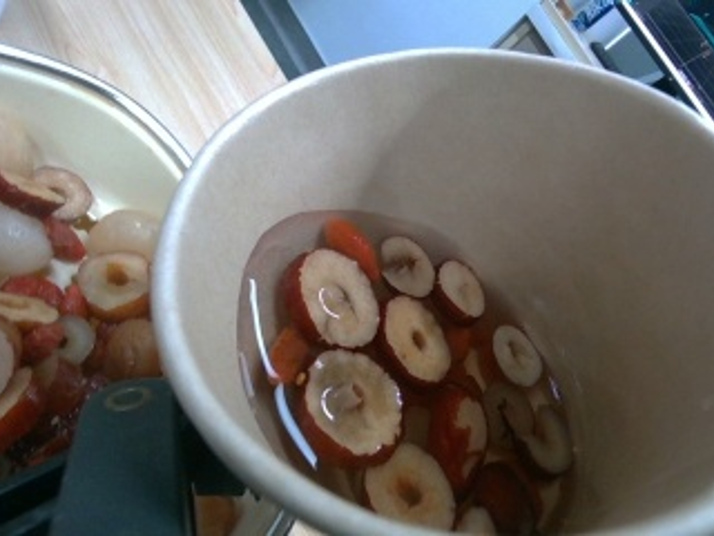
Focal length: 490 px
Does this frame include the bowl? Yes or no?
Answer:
Yes
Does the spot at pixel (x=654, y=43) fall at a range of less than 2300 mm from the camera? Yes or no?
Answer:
Yes
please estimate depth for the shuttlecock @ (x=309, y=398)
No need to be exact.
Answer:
I can't answer that: there isn't a shuttlecock in the photo.
